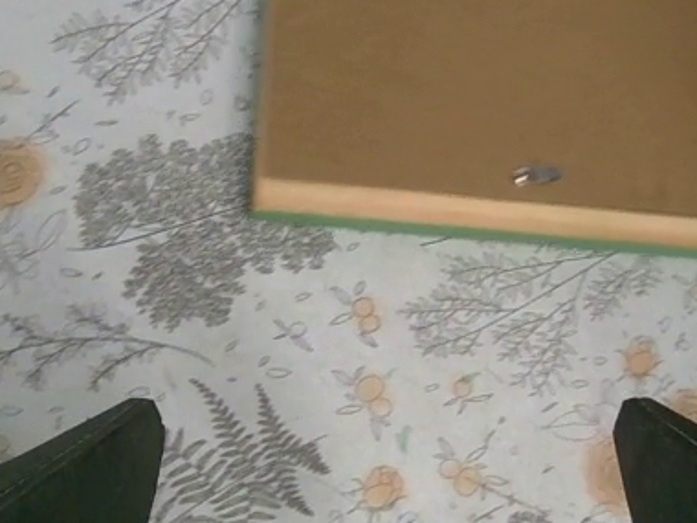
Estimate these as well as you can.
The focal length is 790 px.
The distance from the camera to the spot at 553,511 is 350 mm.
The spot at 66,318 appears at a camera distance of 343 mm.
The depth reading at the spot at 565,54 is 382 mm.
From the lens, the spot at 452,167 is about 361 mm away.
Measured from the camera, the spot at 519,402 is 359 mm away.
